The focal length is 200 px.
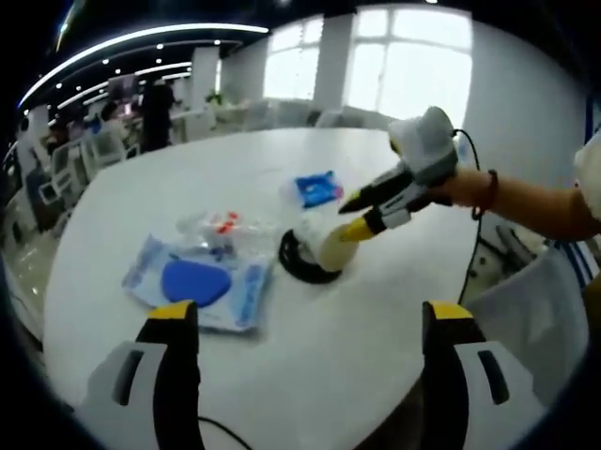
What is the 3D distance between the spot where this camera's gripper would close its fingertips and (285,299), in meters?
0.129

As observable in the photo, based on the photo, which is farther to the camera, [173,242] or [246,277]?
[173,242]

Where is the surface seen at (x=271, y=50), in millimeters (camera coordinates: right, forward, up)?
(-805, 3112, 3696)

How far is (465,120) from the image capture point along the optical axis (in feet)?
4.755

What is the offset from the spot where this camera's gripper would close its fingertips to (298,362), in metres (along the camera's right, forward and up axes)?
(-0.009, 0.047, -0.100)

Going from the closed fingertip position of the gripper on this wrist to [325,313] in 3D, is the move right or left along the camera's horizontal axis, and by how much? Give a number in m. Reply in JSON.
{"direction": "right", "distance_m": 0.023}

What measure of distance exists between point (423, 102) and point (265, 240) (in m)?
2.444

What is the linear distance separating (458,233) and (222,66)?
7.522 m

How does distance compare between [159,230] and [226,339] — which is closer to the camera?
[226,339]

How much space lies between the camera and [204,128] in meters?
2.525

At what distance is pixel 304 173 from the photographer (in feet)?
1.914

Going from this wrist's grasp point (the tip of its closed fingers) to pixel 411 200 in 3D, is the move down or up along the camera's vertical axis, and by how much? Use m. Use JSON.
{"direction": "up", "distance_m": 0.072}

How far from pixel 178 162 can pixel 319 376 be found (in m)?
0.756

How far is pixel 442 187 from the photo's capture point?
0.635 ft

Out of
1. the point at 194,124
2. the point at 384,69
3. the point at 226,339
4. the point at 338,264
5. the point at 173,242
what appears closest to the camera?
the point at 226,339

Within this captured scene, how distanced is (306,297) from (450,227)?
1.396ft

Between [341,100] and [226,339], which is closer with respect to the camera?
[226,339]

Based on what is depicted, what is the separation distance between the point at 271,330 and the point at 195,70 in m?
5.906

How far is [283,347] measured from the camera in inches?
7.28

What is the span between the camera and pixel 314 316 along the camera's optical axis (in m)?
0.223

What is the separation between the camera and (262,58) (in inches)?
133.64

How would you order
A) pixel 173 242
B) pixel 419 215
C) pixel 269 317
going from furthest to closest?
pixel 419 215
pixel 173 242
pixel 269 317

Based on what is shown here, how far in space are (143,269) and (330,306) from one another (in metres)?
0.276

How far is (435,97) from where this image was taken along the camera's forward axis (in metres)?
1.596

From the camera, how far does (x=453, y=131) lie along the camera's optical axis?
0.538ft

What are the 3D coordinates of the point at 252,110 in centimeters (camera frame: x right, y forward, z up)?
(-74.5, 226.7, 144.3)

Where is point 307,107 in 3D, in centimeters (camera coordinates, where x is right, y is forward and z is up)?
(-1.7, 231.2, 146.8)
